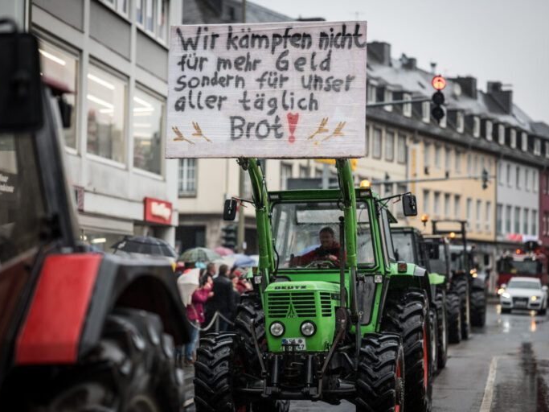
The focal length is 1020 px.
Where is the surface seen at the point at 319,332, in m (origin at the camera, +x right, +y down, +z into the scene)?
(0.42, 1.18, 9.43)

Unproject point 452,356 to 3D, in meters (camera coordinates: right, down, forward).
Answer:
(3.52, 2.97, 20.04)

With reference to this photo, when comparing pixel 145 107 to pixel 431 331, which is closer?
pixel 431 331

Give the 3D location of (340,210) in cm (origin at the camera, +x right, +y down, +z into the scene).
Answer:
(70, 5, 1084)

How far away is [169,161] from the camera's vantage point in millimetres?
28523

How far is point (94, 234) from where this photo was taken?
75.5ft

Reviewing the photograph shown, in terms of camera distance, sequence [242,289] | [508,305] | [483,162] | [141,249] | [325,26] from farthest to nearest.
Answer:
[483,162]
[508,305]
[242,289]
[141,249]
[325,26]

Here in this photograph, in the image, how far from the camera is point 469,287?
2955 cm

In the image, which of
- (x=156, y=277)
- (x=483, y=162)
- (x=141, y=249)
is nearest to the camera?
(x=156, y=277)

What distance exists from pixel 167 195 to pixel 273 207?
1778cm

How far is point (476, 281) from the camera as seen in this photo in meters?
30.8

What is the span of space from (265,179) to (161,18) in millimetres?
18594

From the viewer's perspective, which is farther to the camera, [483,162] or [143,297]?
[483,162]

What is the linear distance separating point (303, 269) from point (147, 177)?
1663cm

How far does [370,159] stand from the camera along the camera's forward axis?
5908 centimetres

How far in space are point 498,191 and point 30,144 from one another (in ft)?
252

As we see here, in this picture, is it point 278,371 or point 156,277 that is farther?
point 278,371

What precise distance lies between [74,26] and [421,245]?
8.74 metres

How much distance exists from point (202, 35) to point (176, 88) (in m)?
0.54

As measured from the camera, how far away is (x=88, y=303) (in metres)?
4.18

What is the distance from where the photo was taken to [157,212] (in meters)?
27.3

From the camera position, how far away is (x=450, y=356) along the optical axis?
65.7ft

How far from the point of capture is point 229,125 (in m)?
8.86
